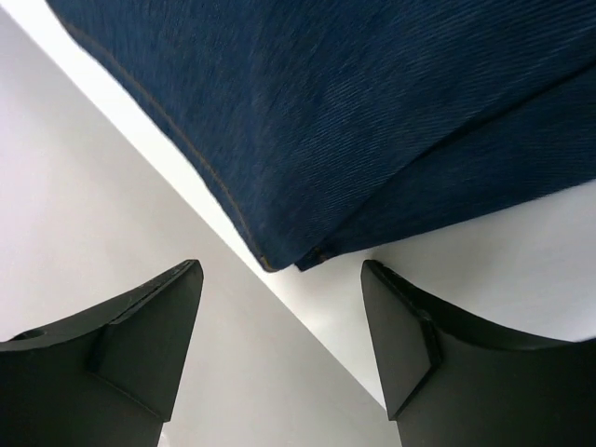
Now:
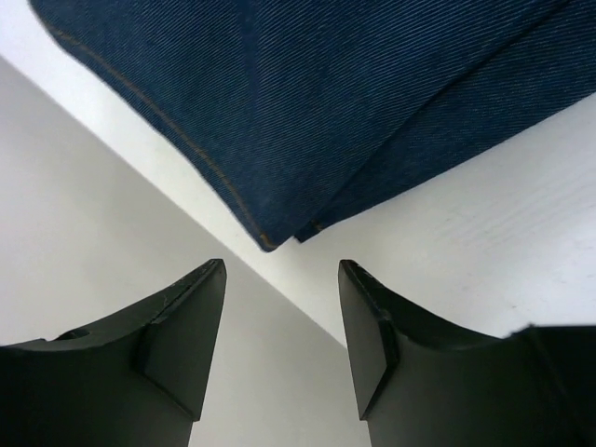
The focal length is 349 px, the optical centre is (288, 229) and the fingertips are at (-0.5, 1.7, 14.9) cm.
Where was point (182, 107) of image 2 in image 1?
[188, 115]
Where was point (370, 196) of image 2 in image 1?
[377, 232]
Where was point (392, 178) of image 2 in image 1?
[403, 218]
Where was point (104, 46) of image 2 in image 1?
[113, 43]
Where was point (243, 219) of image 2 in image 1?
[245, 237]
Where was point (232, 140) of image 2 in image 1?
[235, 156]
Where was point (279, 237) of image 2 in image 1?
[280, 263]
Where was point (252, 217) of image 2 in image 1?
[253, 238]
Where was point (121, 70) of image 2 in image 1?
[130, 69]
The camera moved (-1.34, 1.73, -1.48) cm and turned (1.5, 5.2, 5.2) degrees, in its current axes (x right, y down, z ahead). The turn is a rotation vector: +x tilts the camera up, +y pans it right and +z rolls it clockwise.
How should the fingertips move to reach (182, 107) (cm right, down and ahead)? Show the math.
Match in image 1: (188, 115)
Lens distortion: small
Without the rotation = (188, 115) rotated by (-1.5, -5.2, -5.2) degrees = (144, 133)
Parallax in x = 144 - 182 = -38 px
Pixels from centre = 144 - 288 = -144 px
Depth = (focal length · move right - pixels from centre · move ahead) / parallax = (349 · (-1.34) - (-144) · (-1.48)) / (-38) = (-467.66 - 213.12) / (-38) = -680.78 / (-38) = 17.9 cm
Right of the camera ≈ -5.5 cm
Down from the camera ≈ -6.4 cm
Offset = (right, down, depth) - fingertips = (-5.5, -6.4, 17.9) - (-0.5, 1.7, 14.9) = (-5.0, -8.1, 3.0) cm
Between the fingers? no
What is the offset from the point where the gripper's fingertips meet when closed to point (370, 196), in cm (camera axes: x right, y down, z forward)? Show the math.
Match in image 1: (377, 232)
Lens distortion: small
Without the rotation = (377, 232) rotated by (-1.5, -5.2, -5.2) degrees = (344, 234)
Parallax in y = 234 - 196 = 38 px
Pixels from centre = 234 - 229 = 5 px
Depth = (focal length · move down - pixels from centre · move ahead) / parallax = (349 · 1.73 - 5 · (-1.48)) / 38 = (603.77 - (-7.4)) / 38 = 611.17 / 38 = 16.1 cm
Right of the camera = (x - centre x) · depth / focal length = (370 - 288) · 16.1 / 349 = 3.8 cm
Down from the camera = (y - centre y) · depth / focal length = (196 - 229) · 16.1 / 349 = -1.5 cm
Offset = (right, down, depth) - fingertips = (3.8, -1.5, 16.1) - (-0.5, 1.7, 14.9) = (4.3, -3.2, 1.2) cm
Between the fingers? no
